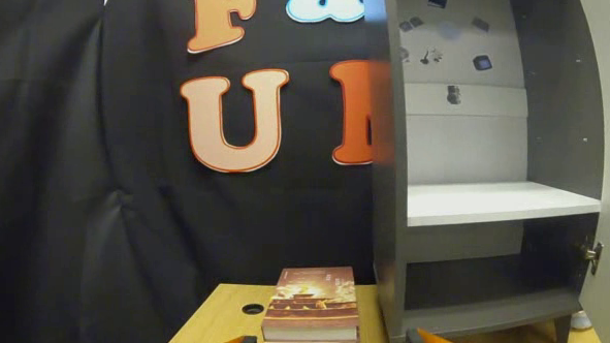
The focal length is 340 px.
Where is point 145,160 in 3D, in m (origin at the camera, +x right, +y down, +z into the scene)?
(-0.475, -0.042, 0.901)

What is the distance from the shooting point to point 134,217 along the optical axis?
872 millimetres

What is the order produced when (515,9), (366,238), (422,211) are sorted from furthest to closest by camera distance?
(366,238) → (515,9) → (422,211)

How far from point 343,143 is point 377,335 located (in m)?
0.54

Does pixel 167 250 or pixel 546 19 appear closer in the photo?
pixel 546 19

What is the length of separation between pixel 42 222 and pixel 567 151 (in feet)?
3.85

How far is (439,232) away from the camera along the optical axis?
652 mm

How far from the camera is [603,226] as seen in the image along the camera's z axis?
0.35 meters

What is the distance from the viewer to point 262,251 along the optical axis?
90.0cm

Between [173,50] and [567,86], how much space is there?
3.358 ft

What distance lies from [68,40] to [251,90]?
0.61 metres

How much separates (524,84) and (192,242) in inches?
39.93

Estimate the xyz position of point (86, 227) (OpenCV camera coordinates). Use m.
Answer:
(-0.597, 0.161, 0.743)

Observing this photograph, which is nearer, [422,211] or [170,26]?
[422,211]

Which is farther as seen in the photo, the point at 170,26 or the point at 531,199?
the point at 170,26

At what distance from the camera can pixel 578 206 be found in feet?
1.22

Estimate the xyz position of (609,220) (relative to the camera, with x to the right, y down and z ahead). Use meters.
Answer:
(0.452, 0.074, 0.331)

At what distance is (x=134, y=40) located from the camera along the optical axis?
88.3cm

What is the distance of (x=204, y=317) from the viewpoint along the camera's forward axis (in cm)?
70.3

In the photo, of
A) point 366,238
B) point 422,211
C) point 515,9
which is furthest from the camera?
point 366,238

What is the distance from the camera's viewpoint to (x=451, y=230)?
0.65 meters

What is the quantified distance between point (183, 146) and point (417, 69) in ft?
2.20

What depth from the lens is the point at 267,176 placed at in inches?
35.06
